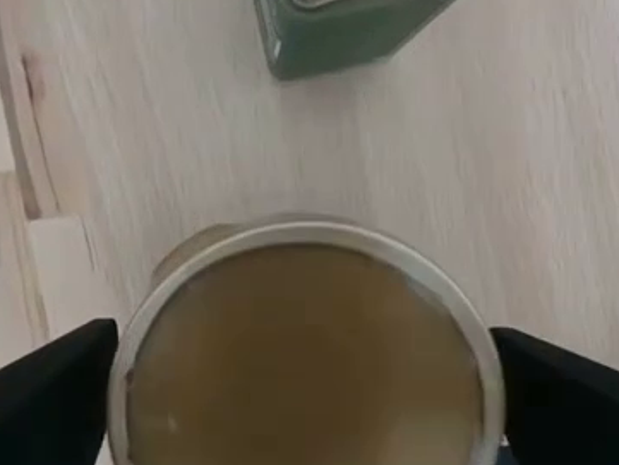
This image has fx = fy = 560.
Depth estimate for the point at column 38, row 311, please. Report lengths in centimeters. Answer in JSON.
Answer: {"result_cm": 32.7}
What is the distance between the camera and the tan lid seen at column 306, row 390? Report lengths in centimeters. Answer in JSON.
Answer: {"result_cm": 8.4}
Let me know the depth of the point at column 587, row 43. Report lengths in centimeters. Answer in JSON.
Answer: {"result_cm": 19.4}
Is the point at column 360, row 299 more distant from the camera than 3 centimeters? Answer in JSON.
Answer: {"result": true}
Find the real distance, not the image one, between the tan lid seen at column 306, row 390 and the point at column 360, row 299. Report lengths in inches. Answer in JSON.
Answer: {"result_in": 0.6}
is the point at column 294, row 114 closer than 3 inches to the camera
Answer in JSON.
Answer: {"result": false}
